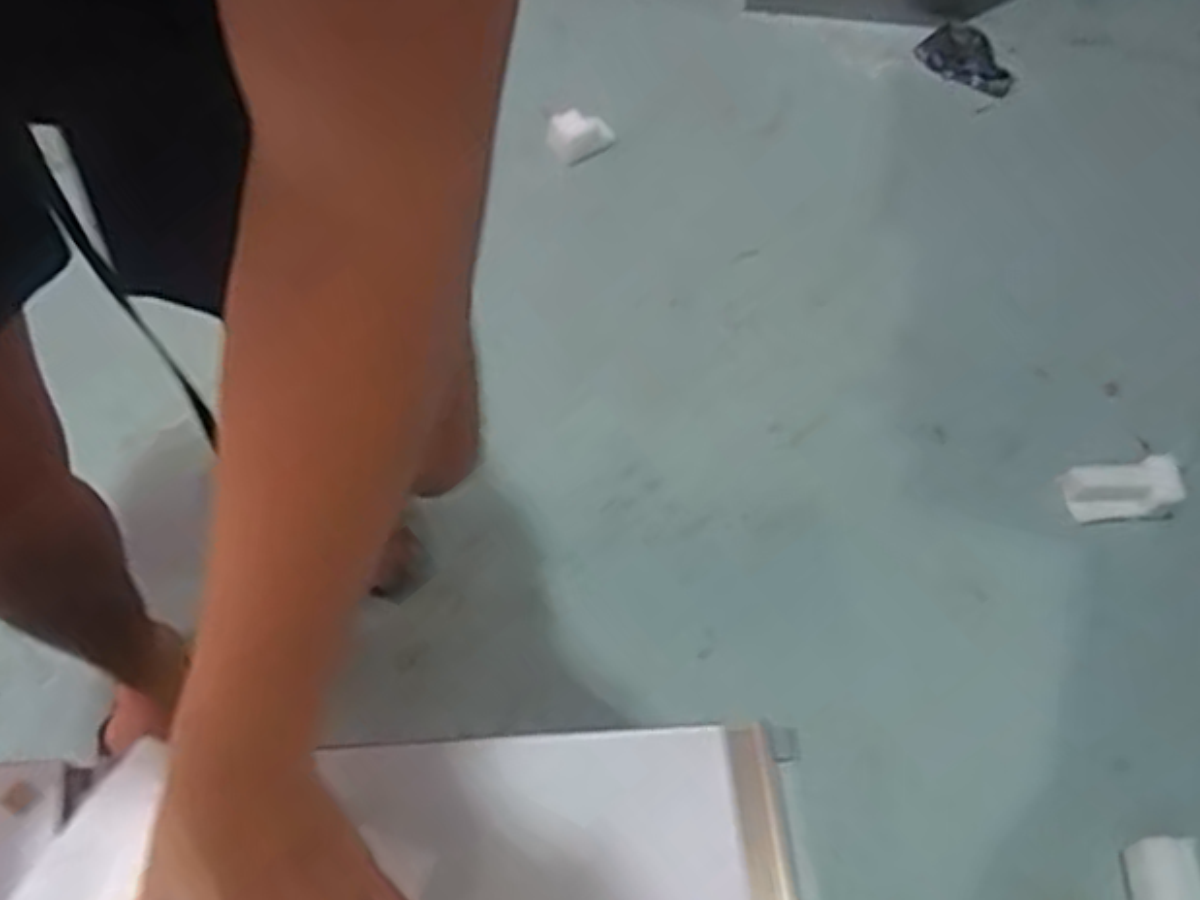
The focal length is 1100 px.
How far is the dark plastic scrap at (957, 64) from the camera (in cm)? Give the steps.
Endpoints: (923, 38), (1012, 90)
Real size ≈ 15.4 cm
Size in the image = √((1012 - 923)² + (90 - 38)²) = 103 px
Depth = focal length · real size / size in the image = 1100 · 15.4 / 103 = 164.5 cm
